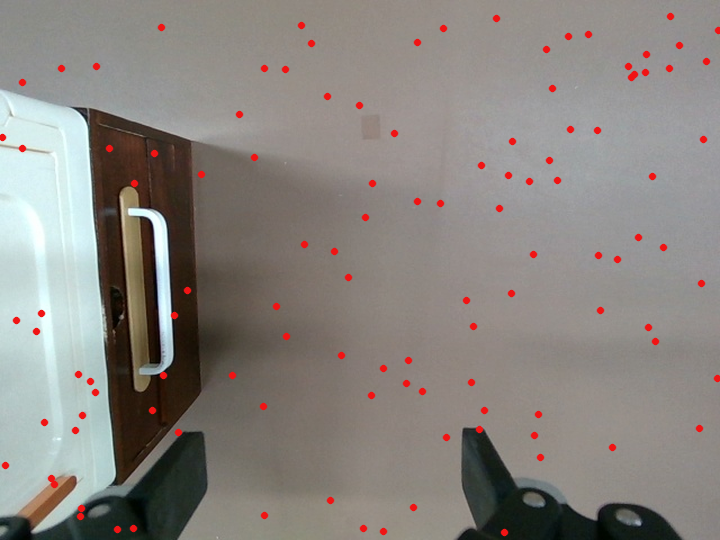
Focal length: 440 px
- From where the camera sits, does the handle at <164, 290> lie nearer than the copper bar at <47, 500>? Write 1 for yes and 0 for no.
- 0
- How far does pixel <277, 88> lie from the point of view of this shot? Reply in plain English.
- About 21.0in from the camera.
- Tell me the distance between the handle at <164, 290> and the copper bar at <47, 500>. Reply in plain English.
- Straight line: 7.7in.
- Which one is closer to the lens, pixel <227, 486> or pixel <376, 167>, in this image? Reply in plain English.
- Looks like pixel <376, 167>.
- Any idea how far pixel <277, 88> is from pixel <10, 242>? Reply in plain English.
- It's about 13.6in.
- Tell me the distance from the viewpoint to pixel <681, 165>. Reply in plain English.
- Estimated at 21.1in.
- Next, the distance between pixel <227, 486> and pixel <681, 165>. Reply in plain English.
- Around 29.7in.
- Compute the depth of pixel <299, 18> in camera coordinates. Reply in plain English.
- Maybe 20.3in.
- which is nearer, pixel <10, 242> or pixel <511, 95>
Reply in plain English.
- Pixel <10, 242>, it seems.
